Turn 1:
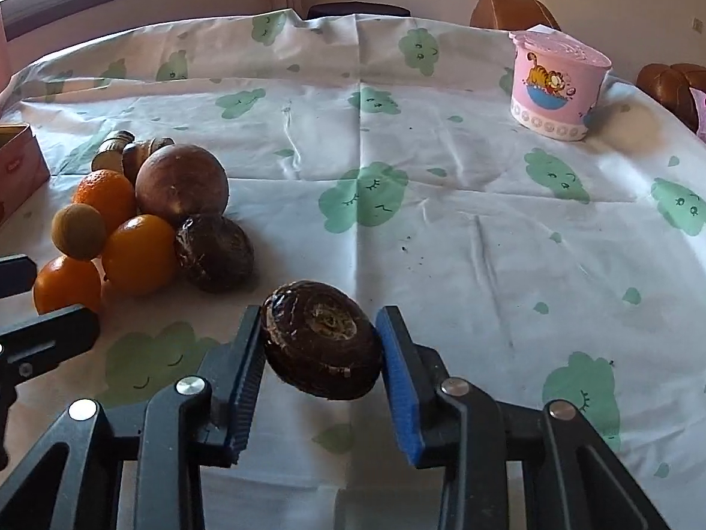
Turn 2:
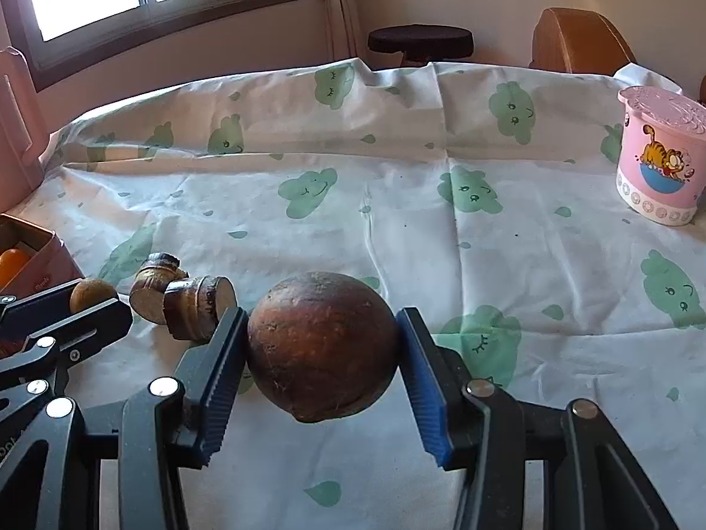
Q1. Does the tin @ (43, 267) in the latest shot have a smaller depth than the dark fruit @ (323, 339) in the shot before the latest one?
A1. No

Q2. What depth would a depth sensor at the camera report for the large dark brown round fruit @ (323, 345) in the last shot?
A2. 93 mm

